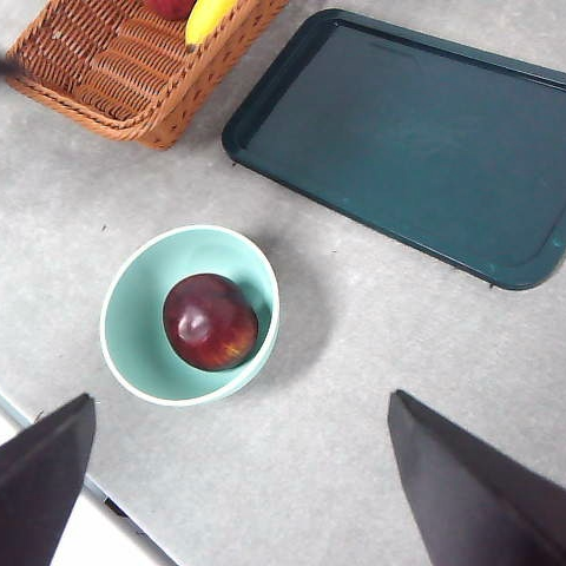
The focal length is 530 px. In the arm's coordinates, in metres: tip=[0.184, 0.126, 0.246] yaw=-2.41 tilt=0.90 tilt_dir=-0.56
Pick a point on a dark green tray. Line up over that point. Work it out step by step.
Dark green tray: pixel (421, 142)
Going straight down, the gripper lands at: (363, 501)
Offset right in the image: about 0.066 m
Offset up in the image: about 0.241 m
Image right, in the arm's axes = (cos(yaw), sin(yaw)) = (cos(-2.41), sin(-2.41)) = (-0.744, -0.668)
Image up, in the arm's axes = (-sin(yaw), cos(yaw)) = (0.668, -0.744)
Move = offset right * image right + offset up * image up = 0.066 * (-0.744, -0.668) + 0.241 * (0.668, -0.744) = (0.112, -0.223) m
Goal = tip + move = (0.184, 0.126) + (0.112, -0.223) = (0.296, -0.097) m
Distance to move = sqrt(0.112^2 + (-0.223)^2) = 0.250 m
Lined up already (within 0.02 m)? 0.250 >= 0.02, so no
